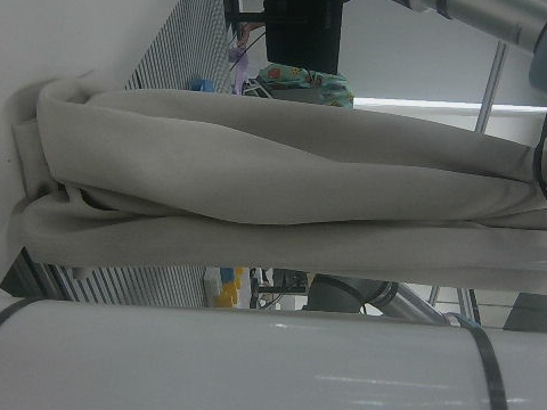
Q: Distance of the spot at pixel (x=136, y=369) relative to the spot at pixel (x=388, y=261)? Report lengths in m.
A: 0.421 metres.
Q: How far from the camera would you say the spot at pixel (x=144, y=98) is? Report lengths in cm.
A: 67.2 centimetres.
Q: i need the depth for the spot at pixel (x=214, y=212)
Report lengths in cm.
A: 62.2 centimetres.
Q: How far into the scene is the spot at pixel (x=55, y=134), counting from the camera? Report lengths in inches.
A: 23.6 inches.
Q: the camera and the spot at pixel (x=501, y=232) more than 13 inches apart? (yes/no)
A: Yes.
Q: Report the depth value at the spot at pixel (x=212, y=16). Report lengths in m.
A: 1.545 metres.
